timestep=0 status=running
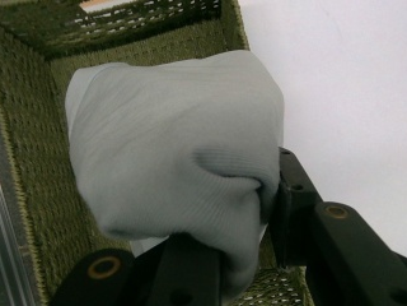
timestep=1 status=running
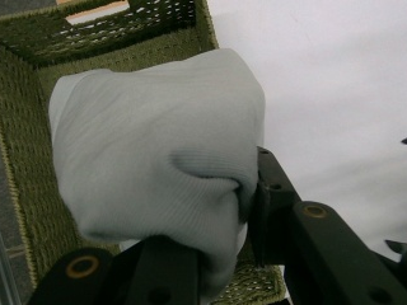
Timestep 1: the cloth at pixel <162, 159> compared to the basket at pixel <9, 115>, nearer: The cloth.
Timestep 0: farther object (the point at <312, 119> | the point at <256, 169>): The point at <312, 119>.
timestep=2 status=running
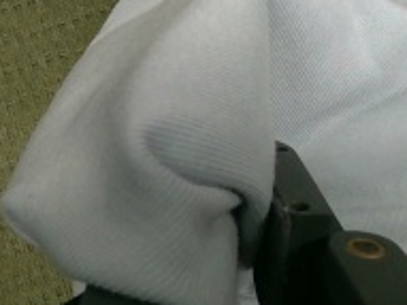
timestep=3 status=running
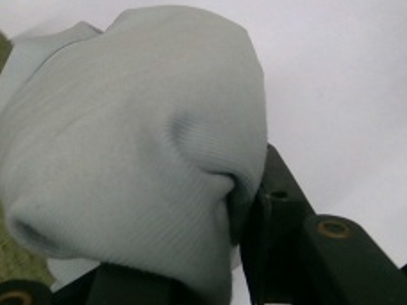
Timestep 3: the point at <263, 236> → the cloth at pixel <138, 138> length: 3 cm.
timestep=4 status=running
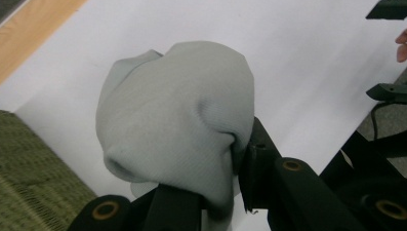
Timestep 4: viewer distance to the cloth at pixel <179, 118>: 7 cm.
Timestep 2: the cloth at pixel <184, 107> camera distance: 7 cm.
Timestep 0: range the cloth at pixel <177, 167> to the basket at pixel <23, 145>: 29 cm.
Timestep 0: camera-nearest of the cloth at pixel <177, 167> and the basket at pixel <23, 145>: The cloth.
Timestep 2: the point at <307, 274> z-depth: 8 cm.
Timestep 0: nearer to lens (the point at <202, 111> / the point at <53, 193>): The point at <202, 111>.
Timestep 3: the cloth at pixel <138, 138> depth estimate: 7 cm.
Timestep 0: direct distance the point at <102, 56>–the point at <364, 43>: 37 cm.
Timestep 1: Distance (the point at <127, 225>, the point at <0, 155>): 129 cm.
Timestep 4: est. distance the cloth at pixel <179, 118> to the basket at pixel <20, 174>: 30 cm.
